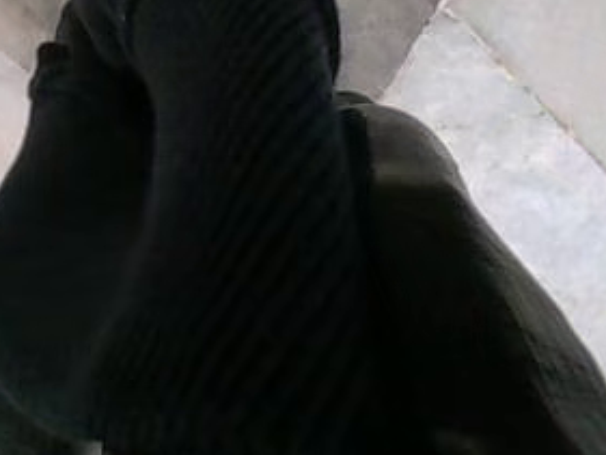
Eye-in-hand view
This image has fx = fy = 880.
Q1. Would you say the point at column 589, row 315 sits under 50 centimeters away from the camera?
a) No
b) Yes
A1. a

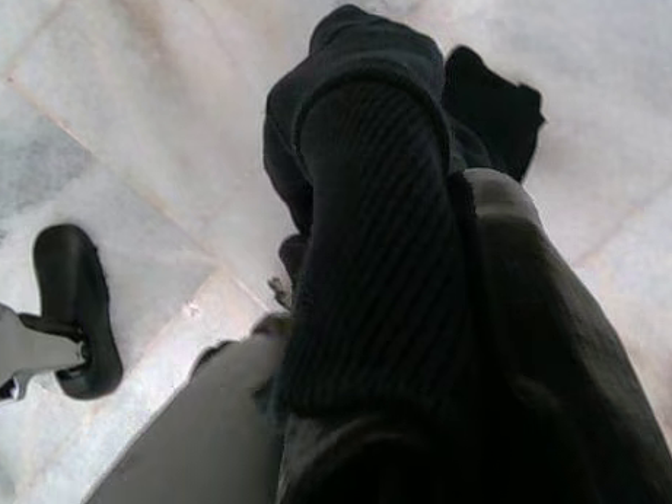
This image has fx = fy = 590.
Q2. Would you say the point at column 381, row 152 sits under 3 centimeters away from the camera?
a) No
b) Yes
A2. a

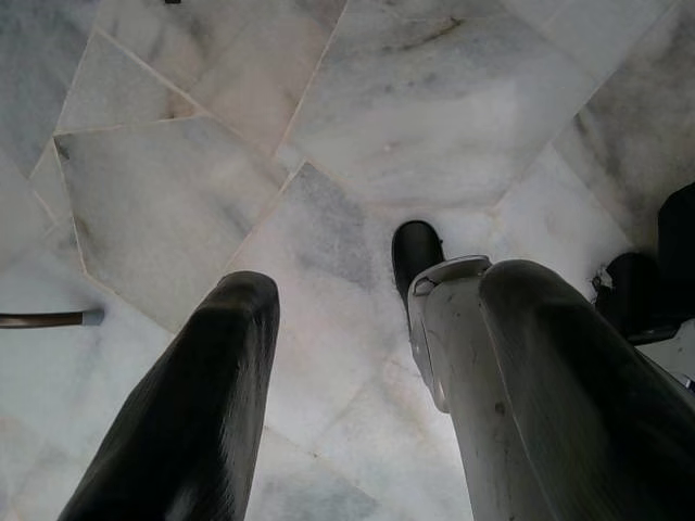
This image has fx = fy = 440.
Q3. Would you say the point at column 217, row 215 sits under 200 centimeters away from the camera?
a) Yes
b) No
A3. a

